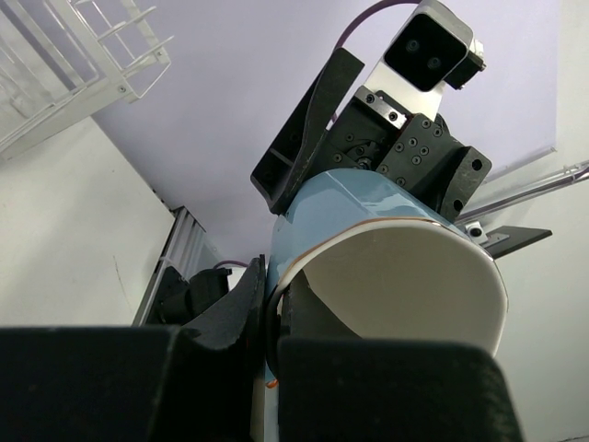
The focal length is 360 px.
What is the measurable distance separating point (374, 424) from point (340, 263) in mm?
161

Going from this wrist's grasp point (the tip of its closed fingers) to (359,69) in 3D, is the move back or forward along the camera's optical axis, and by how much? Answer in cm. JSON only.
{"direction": "forward", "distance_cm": 7.2}

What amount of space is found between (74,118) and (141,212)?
1.131 ft

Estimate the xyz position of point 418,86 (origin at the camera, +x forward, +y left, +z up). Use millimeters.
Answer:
(252, -88, 97)

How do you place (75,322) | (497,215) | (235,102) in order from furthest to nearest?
(497,215) > (235,102) > (75,322)

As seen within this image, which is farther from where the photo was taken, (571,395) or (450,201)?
(571,395)

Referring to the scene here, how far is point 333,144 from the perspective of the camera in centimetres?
25.1

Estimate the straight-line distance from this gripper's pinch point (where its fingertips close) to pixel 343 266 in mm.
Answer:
51

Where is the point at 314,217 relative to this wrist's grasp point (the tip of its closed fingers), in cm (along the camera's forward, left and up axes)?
(-1.4, -1.4, 2.0)

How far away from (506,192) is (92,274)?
2.941 feet

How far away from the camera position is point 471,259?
0.416 feet

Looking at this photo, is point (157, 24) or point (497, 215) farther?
point (497, 215)

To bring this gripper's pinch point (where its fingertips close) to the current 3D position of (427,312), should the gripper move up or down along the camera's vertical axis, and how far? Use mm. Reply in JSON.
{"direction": "down", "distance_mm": 21}

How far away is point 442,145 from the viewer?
0.803 feet

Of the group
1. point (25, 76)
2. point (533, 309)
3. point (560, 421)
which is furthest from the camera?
point (560, 421)

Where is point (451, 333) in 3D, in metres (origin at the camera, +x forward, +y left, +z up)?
(0.143, -0.063, -0.044)

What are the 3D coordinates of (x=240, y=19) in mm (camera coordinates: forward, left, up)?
(625, 92, 356)

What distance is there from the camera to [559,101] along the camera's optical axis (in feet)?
2.599

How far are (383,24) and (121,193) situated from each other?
0.573 meters

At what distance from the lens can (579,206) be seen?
0.990 m

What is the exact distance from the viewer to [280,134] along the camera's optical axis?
9.33 inches

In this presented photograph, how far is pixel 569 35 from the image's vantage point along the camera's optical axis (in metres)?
0.708

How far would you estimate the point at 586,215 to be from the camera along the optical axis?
1.010 m

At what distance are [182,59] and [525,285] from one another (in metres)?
1.208

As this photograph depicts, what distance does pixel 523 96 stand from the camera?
2.493 ft

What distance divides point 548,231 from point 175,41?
80.3 cm

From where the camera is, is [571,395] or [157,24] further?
[571,395]
